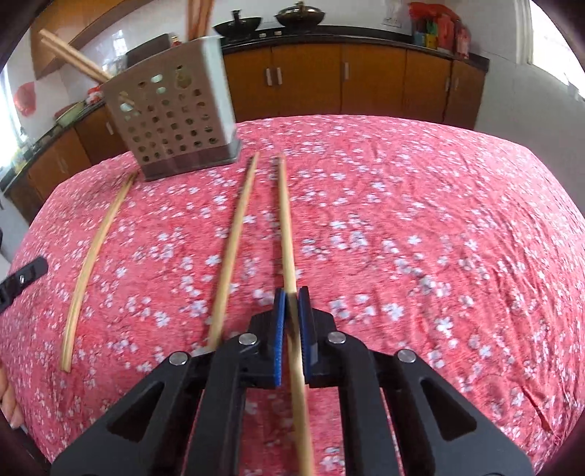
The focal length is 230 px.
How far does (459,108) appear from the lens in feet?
3.543

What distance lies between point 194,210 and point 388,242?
0.162 metres

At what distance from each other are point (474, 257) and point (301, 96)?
1285mm

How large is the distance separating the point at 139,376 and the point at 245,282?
98 mm

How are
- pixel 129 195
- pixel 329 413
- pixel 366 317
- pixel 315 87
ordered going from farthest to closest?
pixel 315 87
pixel 129 195
pixel 366 317
pixel 329 413

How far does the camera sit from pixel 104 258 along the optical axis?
16.2 cm

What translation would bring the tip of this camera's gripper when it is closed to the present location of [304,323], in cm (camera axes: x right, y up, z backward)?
(0.4, 0.1, 4.0)

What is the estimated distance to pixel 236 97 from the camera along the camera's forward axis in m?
1.083

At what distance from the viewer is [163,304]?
0.430 ft

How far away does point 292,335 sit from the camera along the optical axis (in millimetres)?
112

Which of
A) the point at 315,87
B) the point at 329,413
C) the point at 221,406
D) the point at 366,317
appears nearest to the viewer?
the point at 221,406

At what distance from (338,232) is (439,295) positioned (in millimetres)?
83

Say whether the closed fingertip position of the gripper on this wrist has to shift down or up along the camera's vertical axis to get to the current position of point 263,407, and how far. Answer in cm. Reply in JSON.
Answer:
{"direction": "down", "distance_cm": 4.9}

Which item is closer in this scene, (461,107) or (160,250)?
(160,250)

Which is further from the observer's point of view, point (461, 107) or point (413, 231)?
point (461, 107)

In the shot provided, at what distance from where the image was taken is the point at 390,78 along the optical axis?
3.293ft

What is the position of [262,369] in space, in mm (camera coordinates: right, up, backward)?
(-10, -45, -67)

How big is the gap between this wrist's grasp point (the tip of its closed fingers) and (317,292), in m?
0.015

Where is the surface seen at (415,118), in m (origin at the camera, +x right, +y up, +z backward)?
(0.836, 0.806, -1.203)

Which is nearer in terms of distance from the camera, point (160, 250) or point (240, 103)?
point (160, 250)

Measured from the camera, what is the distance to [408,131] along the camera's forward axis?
26.7cm

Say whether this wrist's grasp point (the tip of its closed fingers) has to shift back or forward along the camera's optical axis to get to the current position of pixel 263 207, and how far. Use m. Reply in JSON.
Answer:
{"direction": "forward", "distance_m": 0.053}

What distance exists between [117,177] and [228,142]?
0.691ft

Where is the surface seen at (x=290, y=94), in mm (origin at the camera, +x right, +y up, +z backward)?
(-11, 813, -1097)

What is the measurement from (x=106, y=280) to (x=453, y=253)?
0.926ft

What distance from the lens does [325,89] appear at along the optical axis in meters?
1.083

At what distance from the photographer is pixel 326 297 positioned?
128 mm
